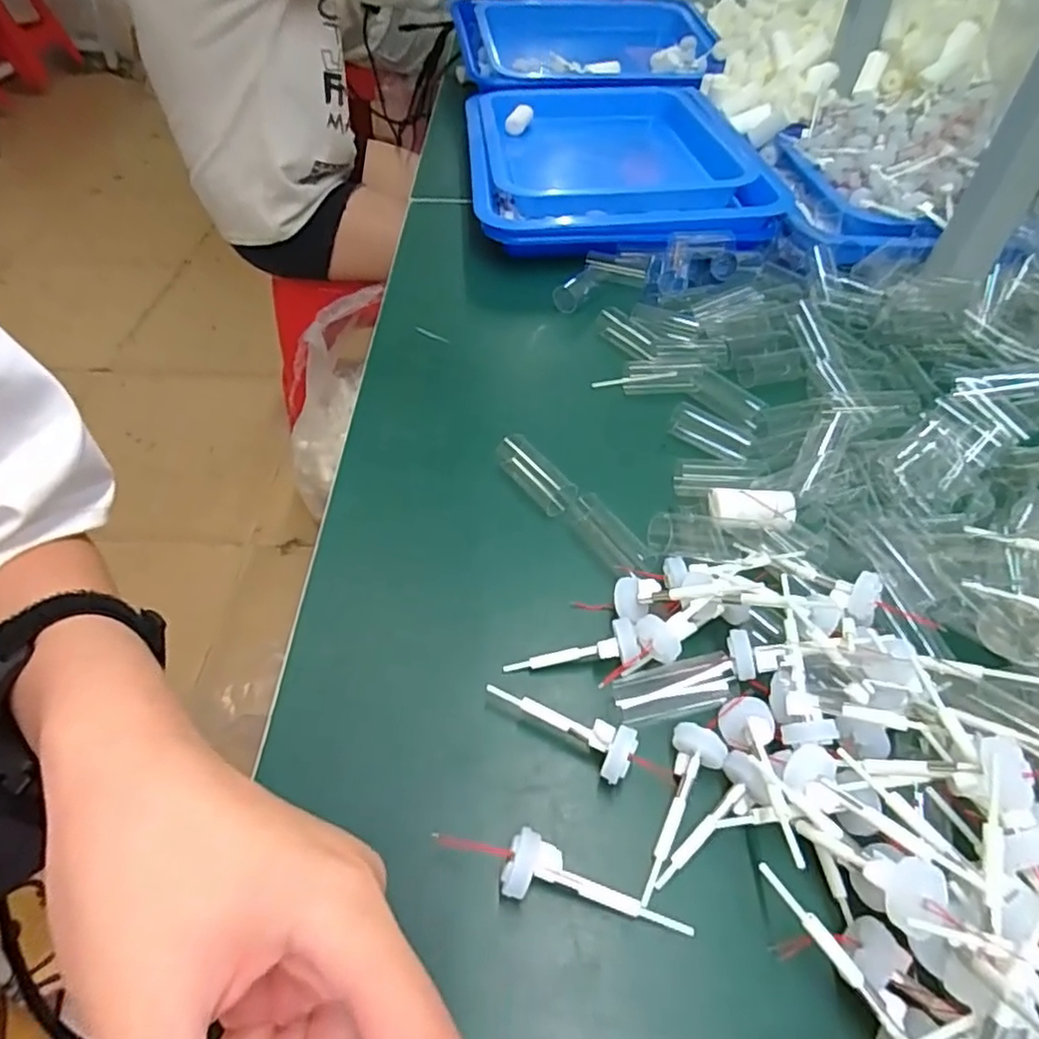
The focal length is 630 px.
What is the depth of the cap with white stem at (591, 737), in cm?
25.7
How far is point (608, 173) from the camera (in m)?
0.58
